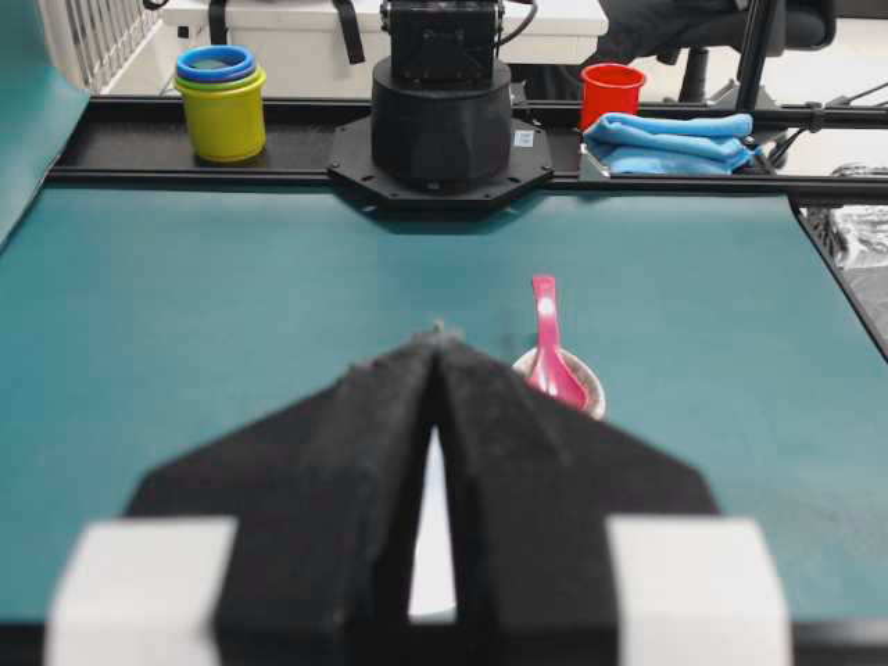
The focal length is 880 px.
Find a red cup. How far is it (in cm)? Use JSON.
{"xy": [611, 93], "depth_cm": 86.0}
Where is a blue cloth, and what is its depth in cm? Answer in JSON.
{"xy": [669, 139], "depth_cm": 82.1}
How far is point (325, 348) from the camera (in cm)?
55.9
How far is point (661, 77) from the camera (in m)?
2.612
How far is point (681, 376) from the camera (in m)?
0.541
